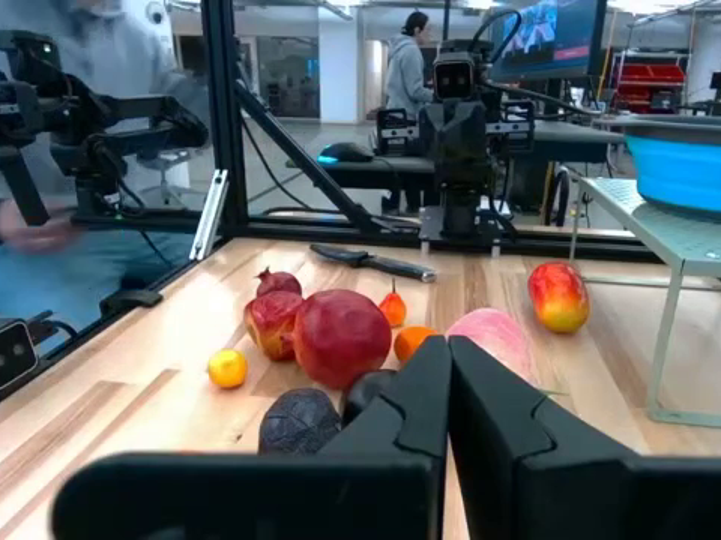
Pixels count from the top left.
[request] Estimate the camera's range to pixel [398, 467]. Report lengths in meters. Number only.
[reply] 0.035
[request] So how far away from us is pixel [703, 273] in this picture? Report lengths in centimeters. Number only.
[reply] 31.4
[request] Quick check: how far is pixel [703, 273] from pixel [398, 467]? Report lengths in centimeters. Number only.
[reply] 36.4
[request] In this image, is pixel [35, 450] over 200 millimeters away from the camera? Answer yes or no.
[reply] yes
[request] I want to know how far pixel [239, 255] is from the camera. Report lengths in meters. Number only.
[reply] 0.722
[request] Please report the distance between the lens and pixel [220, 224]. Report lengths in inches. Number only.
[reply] 30.8
